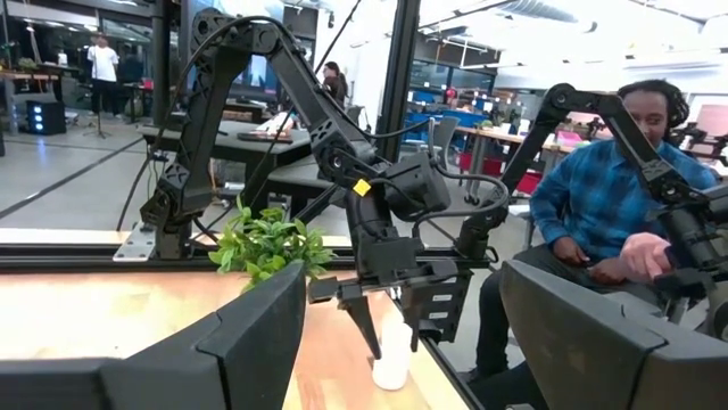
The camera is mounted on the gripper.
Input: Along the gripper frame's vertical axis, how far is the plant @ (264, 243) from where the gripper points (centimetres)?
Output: down by 14.5 cm
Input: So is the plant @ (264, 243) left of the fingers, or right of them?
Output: left
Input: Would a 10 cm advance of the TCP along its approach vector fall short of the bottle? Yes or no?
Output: yes
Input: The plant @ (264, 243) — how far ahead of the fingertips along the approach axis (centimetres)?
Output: 32.9 cm
